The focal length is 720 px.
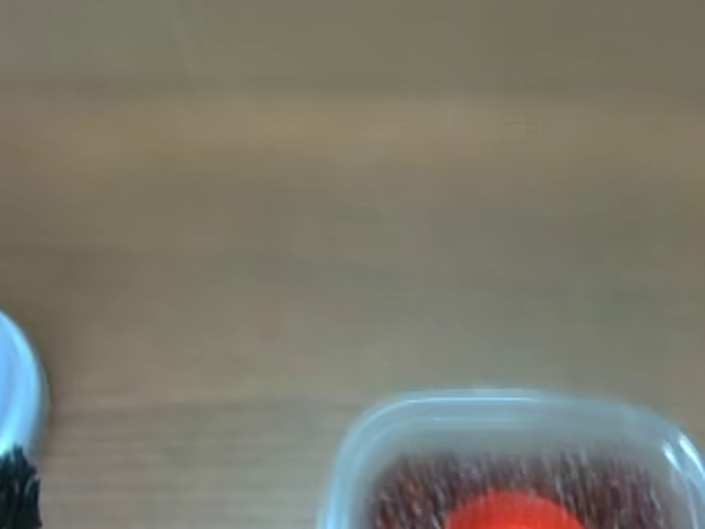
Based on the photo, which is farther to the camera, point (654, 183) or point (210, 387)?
point (654, 183)

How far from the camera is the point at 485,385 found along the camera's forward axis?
1.352 ft

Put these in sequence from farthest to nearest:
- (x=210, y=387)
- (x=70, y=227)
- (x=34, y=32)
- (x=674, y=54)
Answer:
(x=34, y=32) > (x=70, y=227) > (x=674, y=54) > (x=210, y=387)

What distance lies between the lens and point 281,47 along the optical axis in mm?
529

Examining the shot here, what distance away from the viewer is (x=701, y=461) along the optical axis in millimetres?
372

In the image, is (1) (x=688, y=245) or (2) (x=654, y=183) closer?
(1) (x=688, y=245)

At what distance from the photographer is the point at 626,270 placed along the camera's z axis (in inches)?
17.52

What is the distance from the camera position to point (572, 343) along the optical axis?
421mm

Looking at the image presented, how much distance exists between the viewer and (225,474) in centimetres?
40.1

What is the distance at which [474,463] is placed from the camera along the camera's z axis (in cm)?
35.4

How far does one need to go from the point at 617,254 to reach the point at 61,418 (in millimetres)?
351

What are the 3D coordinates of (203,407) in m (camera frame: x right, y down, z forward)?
(-0.085, 0.082, 0.425)

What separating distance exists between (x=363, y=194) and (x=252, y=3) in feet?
0.508

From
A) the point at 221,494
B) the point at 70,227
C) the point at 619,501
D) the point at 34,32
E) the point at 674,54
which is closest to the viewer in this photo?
the point at 619,501

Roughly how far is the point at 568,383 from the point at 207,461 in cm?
20.5

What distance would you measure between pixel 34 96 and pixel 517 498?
499mm

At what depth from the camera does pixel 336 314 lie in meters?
0.451

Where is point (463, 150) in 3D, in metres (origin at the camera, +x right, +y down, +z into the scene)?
(0.082, -0.084, 0.521)

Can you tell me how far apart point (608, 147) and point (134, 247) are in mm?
340

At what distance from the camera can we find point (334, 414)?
0.412m

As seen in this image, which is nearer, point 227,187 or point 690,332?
point 690,332

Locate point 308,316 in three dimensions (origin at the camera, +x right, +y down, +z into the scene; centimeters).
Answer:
(-2.7, 3.2, 45.2)

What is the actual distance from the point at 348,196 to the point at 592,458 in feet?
0.822
